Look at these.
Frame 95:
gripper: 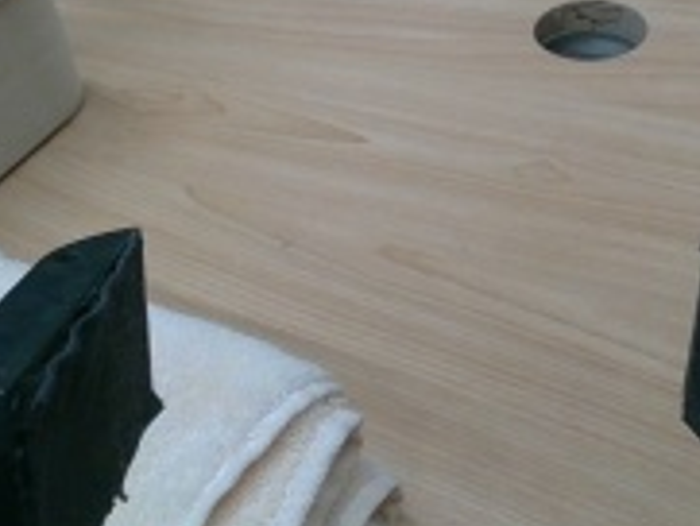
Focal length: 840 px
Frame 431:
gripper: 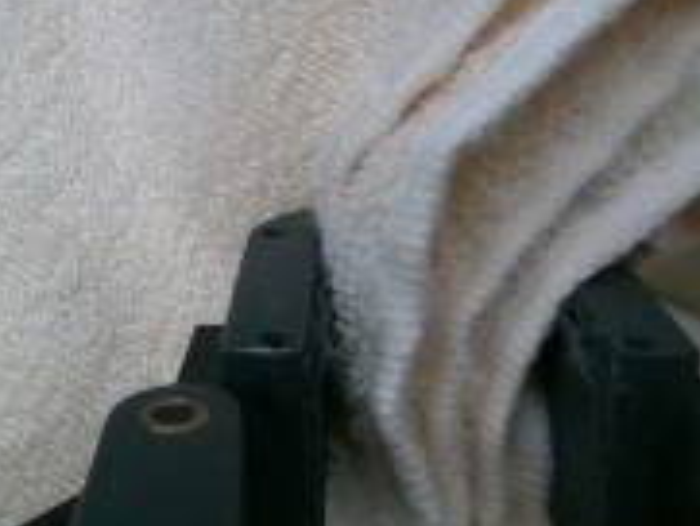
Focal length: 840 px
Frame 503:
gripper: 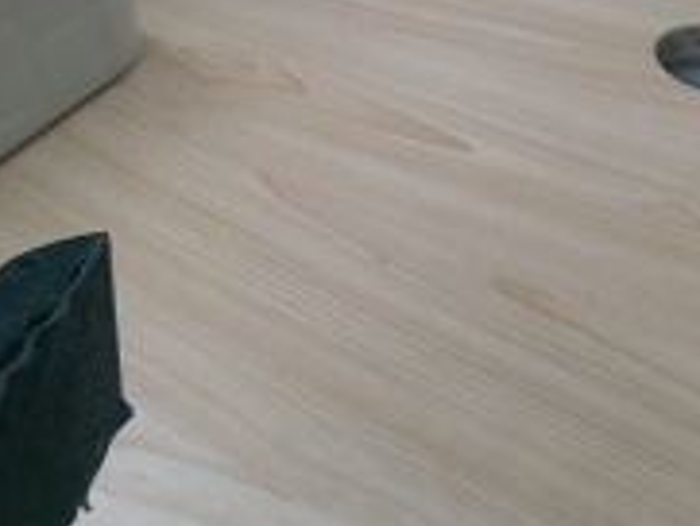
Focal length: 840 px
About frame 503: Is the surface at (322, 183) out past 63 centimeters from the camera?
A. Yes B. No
B
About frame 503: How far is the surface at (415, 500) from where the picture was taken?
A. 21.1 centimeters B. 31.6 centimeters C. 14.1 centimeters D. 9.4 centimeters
A
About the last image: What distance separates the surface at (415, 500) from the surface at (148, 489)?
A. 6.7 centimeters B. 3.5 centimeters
A
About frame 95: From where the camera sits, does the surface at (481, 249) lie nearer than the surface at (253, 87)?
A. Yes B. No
A
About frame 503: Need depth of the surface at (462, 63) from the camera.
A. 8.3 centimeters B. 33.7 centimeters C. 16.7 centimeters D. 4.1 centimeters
B
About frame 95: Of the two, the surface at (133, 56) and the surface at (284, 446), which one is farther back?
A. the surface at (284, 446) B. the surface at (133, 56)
B
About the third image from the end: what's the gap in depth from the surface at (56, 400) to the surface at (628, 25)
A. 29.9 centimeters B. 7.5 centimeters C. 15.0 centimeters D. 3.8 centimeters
A
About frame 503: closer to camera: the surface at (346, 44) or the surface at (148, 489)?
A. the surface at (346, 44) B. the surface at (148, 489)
B
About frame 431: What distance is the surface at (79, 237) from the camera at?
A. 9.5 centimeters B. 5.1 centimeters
A
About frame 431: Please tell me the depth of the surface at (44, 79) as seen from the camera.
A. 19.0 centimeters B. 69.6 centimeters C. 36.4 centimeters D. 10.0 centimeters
D
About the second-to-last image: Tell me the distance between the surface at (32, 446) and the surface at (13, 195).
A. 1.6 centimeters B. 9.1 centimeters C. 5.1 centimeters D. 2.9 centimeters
D
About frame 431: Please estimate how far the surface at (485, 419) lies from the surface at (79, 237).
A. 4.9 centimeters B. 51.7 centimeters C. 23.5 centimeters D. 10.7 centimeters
A
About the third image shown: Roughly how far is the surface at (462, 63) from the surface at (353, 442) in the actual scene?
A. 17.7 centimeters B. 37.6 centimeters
A
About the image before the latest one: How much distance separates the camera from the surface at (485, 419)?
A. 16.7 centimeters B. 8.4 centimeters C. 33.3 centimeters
B
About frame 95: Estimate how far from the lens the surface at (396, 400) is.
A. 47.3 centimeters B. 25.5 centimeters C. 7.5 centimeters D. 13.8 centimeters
B
